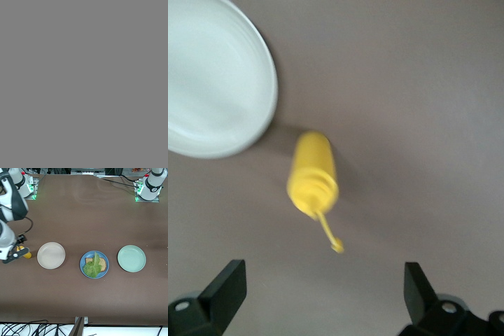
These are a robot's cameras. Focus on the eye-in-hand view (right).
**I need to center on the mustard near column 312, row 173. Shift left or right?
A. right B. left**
B. left

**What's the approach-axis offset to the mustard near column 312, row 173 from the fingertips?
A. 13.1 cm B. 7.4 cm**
A. 13.1 cm

